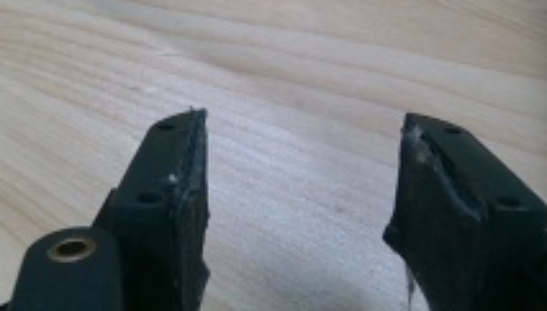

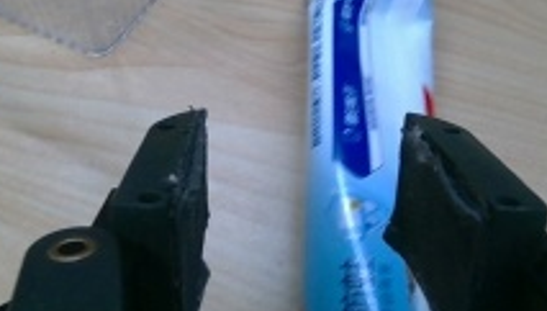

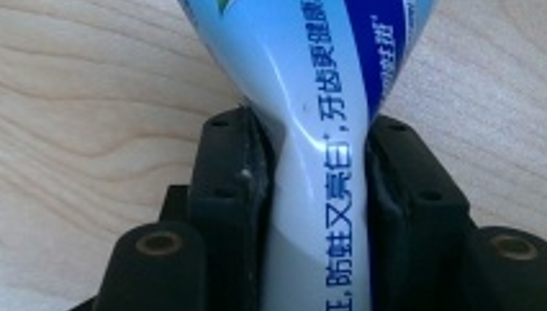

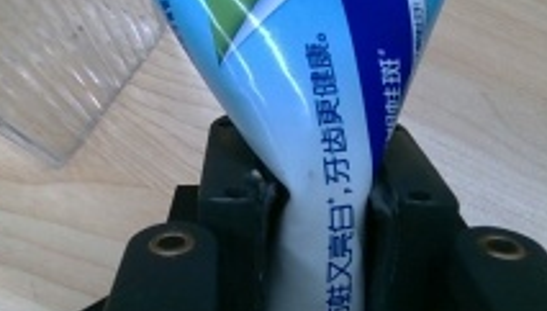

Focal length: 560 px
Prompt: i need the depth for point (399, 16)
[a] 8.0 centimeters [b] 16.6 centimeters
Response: [a]

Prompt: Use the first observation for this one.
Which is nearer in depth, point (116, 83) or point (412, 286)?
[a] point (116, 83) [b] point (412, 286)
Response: [b]

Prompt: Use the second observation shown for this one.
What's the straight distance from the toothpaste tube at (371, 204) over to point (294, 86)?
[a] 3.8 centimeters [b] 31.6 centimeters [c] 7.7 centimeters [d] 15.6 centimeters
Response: [c]

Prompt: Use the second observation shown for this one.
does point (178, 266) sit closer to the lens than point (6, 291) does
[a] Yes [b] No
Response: [a]

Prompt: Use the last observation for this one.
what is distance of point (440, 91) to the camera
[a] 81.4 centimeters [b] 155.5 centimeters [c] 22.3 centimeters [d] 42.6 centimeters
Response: [c]

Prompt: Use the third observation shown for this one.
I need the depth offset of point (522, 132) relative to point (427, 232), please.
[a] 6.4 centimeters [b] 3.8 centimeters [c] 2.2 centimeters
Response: [a]

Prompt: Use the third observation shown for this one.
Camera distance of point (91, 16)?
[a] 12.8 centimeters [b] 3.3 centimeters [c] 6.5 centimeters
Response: [a]

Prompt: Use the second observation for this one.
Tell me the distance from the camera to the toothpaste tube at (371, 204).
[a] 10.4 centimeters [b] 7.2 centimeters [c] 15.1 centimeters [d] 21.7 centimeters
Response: [c]

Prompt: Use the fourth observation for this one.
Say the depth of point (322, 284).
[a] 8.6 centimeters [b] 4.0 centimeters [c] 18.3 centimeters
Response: [a]

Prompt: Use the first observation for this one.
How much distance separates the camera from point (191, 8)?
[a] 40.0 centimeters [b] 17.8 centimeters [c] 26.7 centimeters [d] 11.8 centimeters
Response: [b]

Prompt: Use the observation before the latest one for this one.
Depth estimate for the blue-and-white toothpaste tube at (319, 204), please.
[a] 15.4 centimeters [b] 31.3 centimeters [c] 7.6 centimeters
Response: [c]

